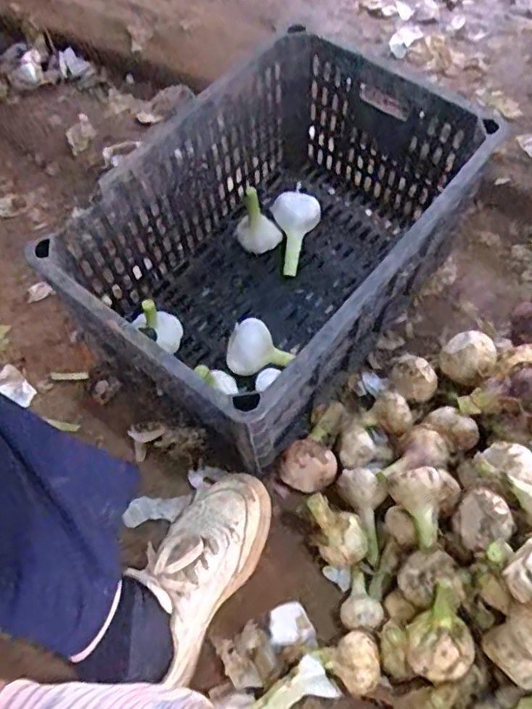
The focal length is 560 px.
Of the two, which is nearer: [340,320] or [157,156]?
[340,320]

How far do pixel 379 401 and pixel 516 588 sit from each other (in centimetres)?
25.9

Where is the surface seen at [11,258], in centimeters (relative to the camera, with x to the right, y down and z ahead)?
(-38.1, -14.4, 83.5)

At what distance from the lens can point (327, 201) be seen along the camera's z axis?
817 millimetres

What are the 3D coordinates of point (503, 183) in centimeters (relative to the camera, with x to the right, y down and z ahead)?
(34.3, -24.8, 80.8)

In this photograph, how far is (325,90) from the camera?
0.744 meters

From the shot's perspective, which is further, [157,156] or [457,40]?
[457,40]

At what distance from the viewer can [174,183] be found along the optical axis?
26.79 inches

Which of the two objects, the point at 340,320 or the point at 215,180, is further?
the point at 215,180

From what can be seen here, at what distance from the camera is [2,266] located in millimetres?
833

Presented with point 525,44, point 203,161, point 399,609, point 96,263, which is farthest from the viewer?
point 525,44

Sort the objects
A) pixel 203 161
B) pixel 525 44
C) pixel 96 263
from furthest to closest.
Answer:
pixel 525 44
pixel 203 161
pixel 96 263

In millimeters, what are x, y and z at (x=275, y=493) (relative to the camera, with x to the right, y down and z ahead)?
(11, 162, 653)

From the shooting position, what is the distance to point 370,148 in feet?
2.483

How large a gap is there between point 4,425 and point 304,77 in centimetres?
60.5

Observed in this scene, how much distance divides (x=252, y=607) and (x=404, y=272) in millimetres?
417

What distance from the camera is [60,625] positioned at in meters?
0.445

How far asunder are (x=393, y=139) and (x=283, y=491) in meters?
0.467

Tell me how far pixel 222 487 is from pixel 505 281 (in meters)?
0.501

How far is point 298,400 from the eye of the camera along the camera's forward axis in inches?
23.90

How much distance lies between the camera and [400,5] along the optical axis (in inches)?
39.91

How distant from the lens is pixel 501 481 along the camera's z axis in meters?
0.539

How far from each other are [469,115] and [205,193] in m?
0.335
